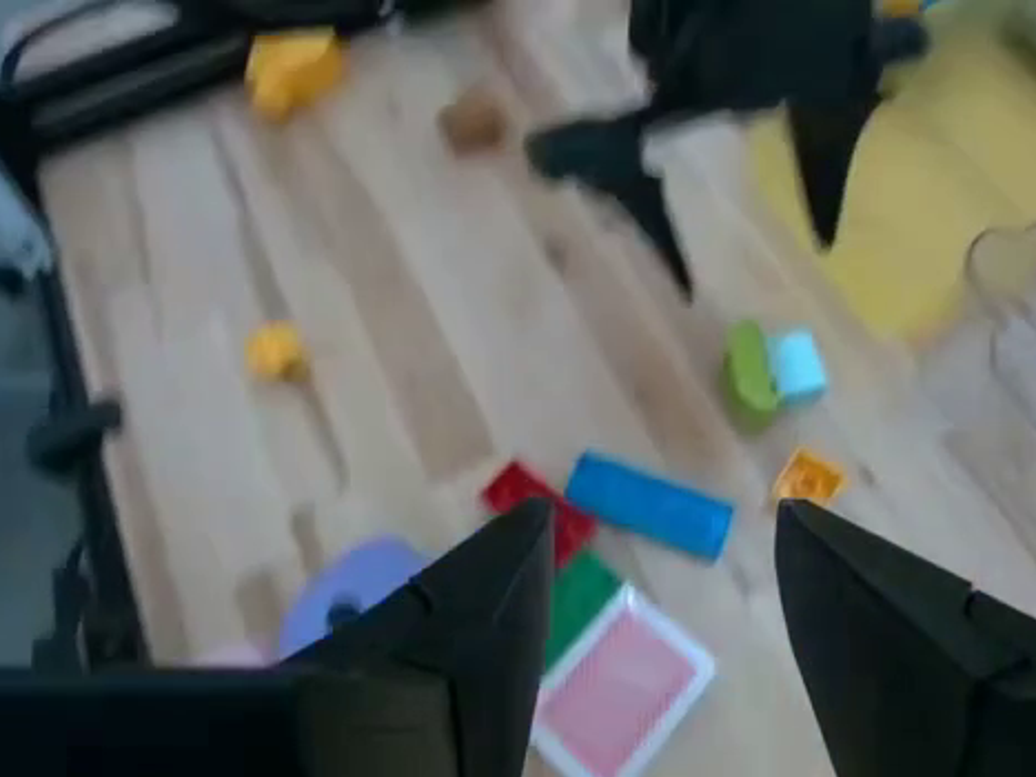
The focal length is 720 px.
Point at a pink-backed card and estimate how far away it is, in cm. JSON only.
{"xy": [622, 689], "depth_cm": 37.5}
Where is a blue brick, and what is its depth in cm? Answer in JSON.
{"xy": [615, 491], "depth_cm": 42.4}
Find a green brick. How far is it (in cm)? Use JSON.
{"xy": [586, 584], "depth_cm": 39.8}
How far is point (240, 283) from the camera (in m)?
0.515
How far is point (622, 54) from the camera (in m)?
0.586
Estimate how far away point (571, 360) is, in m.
0.474
